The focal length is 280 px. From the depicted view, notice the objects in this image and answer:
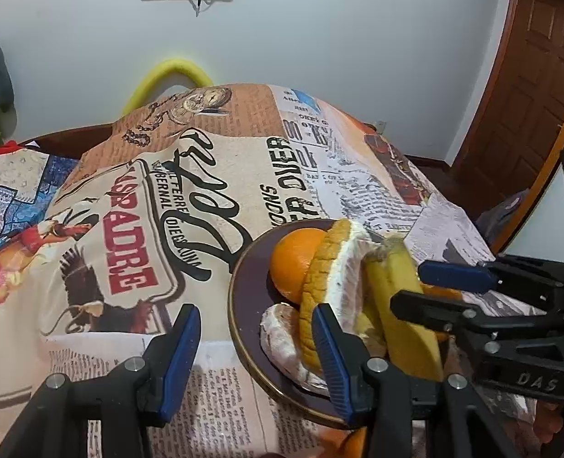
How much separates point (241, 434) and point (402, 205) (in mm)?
365

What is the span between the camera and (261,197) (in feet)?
1.094

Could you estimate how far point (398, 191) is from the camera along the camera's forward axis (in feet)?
1.405

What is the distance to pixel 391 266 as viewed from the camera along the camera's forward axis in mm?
165

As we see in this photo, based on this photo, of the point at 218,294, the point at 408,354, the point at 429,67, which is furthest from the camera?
the point at 429,67

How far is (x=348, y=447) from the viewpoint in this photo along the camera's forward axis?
0.416 ft

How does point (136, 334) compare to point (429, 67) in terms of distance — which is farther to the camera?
point (429, 67)

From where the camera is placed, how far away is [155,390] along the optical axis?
6.5 cm

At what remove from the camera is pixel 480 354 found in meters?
0.085

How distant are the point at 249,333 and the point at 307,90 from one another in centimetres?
147.9

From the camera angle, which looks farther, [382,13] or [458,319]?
[382,13]

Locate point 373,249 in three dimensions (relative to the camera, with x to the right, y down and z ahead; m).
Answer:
(0.059, 0.013, 0.173)

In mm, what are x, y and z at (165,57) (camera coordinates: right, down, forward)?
(-519, -801, 1043)

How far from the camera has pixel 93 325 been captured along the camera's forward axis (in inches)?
6.02

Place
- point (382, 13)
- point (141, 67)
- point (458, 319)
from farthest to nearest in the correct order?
1. point (382, 13)
2. point (141, 67)
3. point (458, 319)

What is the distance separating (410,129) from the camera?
179.7 centimetres

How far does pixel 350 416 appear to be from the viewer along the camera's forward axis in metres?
0.062

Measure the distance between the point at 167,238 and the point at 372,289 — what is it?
0.613ft

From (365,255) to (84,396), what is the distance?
0.557 ft

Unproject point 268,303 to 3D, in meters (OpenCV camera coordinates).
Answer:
(-0.010, 0.056, 0.206)

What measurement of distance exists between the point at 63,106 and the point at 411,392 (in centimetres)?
157.2

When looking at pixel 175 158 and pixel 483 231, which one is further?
pixel 483 231

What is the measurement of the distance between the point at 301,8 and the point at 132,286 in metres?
1.431
